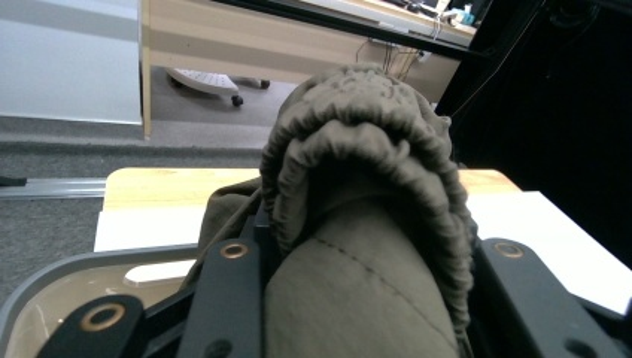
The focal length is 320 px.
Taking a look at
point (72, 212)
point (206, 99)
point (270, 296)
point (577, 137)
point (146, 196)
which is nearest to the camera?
point (270, 296)

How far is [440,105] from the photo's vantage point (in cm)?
156.4

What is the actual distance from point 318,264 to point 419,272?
2.0 cm

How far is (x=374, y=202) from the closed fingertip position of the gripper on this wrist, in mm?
40

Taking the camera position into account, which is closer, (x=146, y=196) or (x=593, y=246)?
(x=146, y=196)

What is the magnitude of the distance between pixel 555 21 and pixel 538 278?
5.432 feet

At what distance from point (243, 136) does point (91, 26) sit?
731 millimetres

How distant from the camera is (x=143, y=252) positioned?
0.219m

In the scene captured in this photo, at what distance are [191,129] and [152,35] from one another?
0.460m

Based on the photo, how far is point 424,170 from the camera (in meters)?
0.068

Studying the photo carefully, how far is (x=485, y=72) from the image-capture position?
4.580 ft

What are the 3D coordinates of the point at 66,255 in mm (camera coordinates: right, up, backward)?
(-717, -219, -919)

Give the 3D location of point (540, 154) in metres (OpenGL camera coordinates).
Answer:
(0.966, 0.107, -1.387)

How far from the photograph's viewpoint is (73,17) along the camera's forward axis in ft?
3.390

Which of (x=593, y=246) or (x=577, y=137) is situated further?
(x=577, y=137)

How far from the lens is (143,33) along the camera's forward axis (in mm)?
1162

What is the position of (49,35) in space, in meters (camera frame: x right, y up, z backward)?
(-0.868, 0.469, -1.045)

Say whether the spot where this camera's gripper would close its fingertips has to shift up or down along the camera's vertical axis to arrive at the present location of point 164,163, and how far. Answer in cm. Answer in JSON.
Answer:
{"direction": "up", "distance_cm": 7.2}

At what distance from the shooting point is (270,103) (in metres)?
1.971

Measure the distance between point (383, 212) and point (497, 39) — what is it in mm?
1595

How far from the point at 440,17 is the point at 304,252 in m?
1.900

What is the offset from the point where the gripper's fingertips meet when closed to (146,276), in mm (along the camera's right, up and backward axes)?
(-136, -65, -127)

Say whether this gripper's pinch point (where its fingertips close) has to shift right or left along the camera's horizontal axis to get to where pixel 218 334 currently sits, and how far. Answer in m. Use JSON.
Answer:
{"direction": "left", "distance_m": 0.026}

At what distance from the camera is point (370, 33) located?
45.80 inches

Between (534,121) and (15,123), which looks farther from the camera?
(534,121)

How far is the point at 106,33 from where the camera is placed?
1.091 meters

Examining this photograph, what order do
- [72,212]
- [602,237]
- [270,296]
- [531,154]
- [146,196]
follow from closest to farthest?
[270,296] → [146,196] → [72,212] → [602,237] → [531,154]
